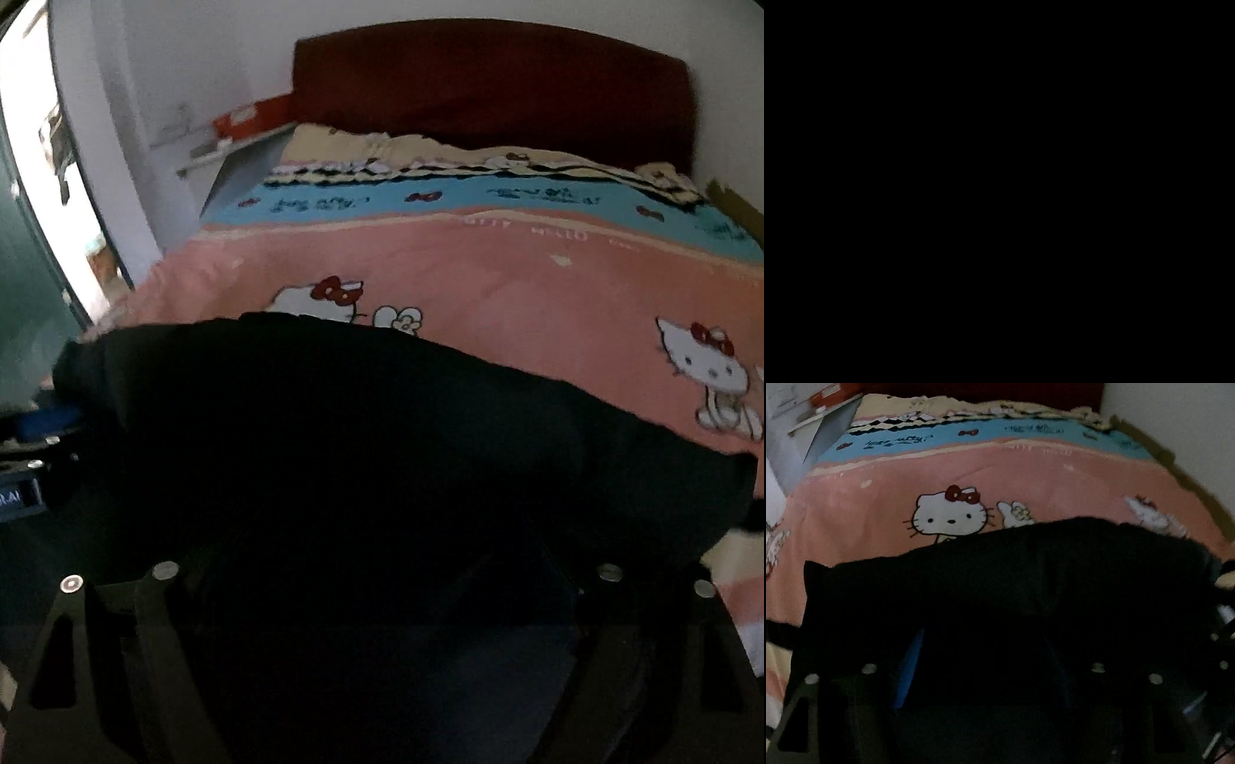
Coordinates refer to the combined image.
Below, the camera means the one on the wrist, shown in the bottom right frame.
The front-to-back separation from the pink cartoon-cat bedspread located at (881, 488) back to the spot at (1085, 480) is 11.7 centimetres.
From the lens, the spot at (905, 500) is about 38.1 centimetres away.
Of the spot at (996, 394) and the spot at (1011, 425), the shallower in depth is the spot at (1011, 425).
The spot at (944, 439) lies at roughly 60.2 centimetres from the camera.
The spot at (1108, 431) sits 83.4 centimetres from the camera.
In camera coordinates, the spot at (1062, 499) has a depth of 44.5 centimetres.
